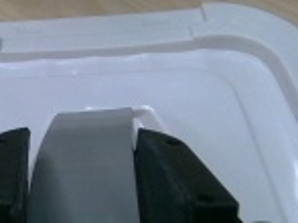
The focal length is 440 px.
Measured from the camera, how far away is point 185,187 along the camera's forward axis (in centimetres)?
7.9

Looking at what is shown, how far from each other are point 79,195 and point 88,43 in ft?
0.353

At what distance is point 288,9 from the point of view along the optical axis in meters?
0.220

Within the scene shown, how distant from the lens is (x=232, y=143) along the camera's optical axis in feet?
0.548

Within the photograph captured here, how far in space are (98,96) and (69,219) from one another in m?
0.092

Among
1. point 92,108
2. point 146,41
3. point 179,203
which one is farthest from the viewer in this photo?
point 146,41

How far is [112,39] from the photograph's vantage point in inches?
7.40

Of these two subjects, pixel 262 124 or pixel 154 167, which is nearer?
pixel 154 167

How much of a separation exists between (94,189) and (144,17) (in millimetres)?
121

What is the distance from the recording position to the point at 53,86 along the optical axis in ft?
0.564

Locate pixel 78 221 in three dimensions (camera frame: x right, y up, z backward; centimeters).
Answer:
(-1.4, -2.1, -8.4)

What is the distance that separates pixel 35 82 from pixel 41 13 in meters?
0.050

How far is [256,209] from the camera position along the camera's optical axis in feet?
0.495

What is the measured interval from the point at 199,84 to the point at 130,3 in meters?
0.060

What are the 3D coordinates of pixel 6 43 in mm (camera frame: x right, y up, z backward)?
(-58, 28, -175)

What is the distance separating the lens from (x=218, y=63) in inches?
7.54

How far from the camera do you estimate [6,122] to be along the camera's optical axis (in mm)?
158

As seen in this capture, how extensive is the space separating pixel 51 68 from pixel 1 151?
0.094 metres

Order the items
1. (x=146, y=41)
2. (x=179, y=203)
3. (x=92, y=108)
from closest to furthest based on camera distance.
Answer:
(x=179, y=203), (x=92, y=108), (x=146, y=41)

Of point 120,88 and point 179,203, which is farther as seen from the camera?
point 120,88

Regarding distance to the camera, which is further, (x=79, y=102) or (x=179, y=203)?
(x=79, y=102)

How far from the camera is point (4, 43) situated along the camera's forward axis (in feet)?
0.575

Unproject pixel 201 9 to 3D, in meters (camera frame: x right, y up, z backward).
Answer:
(0.021, 0.043, -0.199)
